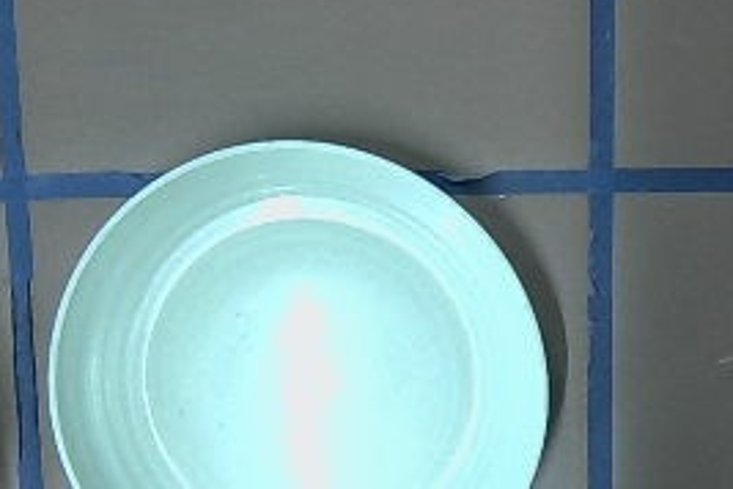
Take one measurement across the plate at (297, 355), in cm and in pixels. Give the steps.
Physical size ≈ 19.7 cm
Edges: (50, 387), (544, 387)
Size in pixels = 544 − 50 = 494 px
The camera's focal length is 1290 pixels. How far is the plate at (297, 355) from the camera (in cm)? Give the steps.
Depth = focal length × physical size ÷ size in pixels = 1290 × 19.7 ÷ 494 = 51.4 cm
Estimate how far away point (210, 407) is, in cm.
52.6
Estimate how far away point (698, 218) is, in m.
0.516
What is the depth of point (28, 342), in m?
0.530
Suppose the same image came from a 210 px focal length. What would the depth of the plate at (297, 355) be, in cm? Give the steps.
Depth = focal length × physical size ÷ size in pixels = 210 × 19.7 ÷ 494 = 8.4 cm
